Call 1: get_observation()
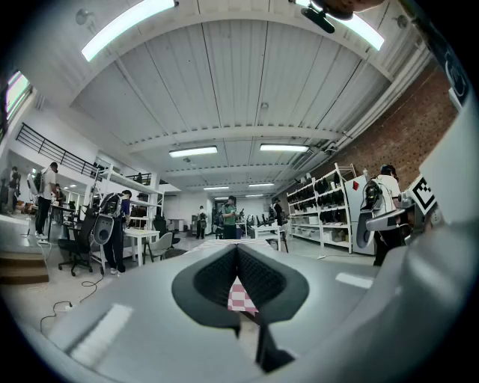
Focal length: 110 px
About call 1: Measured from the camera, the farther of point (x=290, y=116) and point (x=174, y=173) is point (x=174, y=173).
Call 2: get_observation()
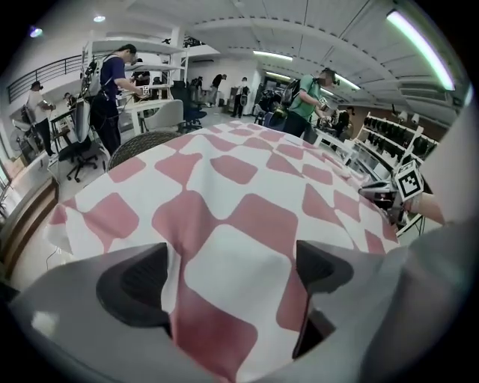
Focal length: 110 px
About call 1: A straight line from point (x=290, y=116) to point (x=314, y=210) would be 9 ft long.
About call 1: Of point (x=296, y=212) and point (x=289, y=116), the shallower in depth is point (x=289, y=116).
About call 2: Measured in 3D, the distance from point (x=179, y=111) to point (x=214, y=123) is 8 ft.
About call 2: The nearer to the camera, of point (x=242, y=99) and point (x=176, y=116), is point (x=176, y=116).
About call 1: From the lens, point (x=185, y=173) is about 14 ft away.
